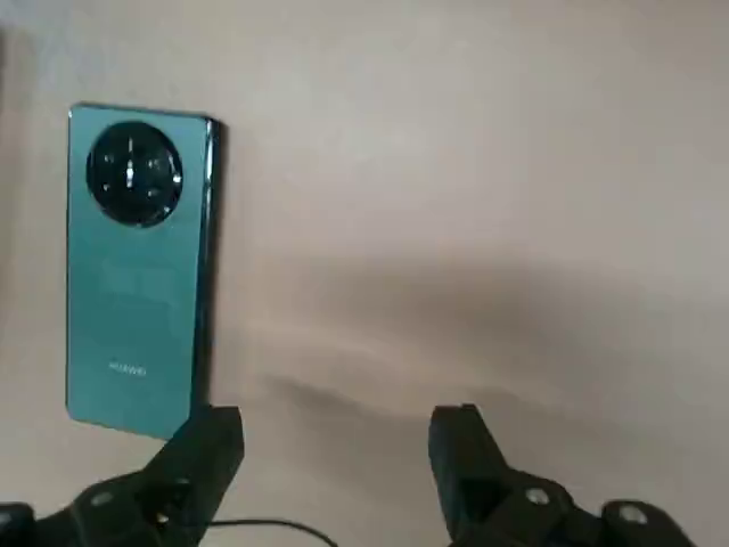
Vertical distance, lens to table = 19.1 cm
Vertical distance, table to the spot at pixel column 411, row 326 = 0.0 cm
